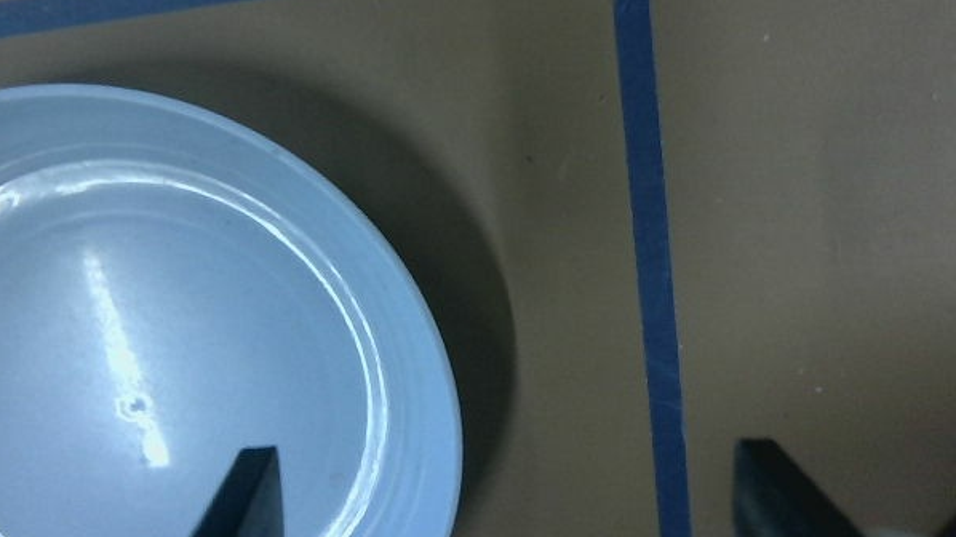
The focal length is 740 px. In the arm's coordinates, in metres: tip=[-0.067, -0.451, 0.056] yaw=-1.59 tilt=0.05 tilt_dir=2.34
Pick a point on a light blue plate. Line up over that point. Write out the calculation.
Light blue plate: at (162, 296)
Going straight down, the gripper lands at: (495, 358)
Gap right in the image ≈ -0.095 m
Gap up in the image ≈ 0.022 m
Image right, in the arm's axes = (cos(yaw), sin(yaw)) = (cos(-1.59), sin(-1.59)) = (-0.019, -1.000)
Image up, in the arm's axes = (-sin(yaw), cos(yaw)) = (1.000, -0.019)
Move = gap right × image right + gap up × image up = -0.095 × (-0.019, -1.000) + 0.022 × (1.000, -0.019) = (0.024, 0.095) m
Target = tip + move = (-0.067, -0.451) + (0.024, 0.095) = (-0.043, -0.356) m
Length of the move = √(0.024² + 0.095²) = 0.098 m
Lined up before the move (within 0.02 m)? 0.098 ≥ 0.02, so no
